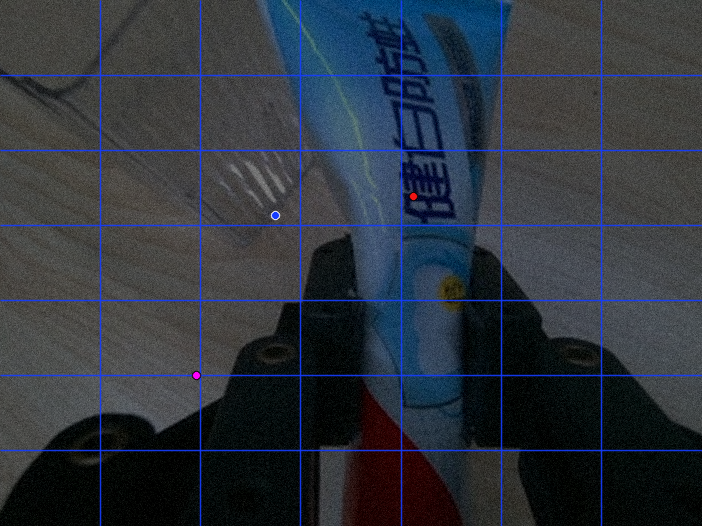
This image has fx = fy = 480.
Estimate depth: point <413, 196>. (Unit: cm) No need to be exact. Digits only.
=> 8
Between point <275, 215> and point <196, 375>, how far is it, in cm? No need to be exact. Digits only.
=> 7
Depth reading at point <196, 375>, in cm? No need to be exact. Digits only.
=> 18
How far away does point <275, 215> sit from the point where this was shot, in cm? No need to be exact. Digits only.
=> 20
